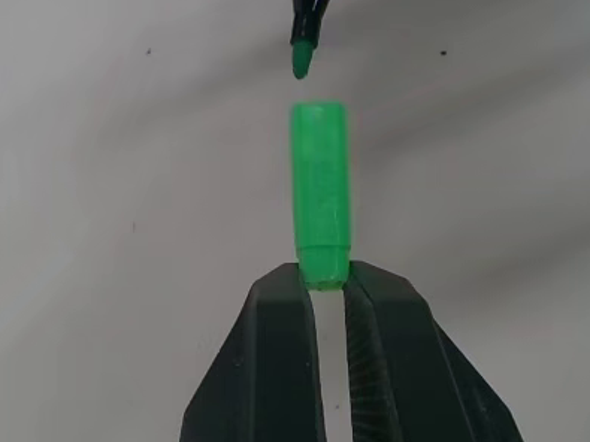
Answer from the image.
Please estimate the real-world length of the green cap at pixel <318, 124>, taking its longest visible dimension.
Answer: Approx. 0.032 m.
What's the depth of the green cap at pixel <318, 124> in this frame?
Answer: Approx. 0.099 m.
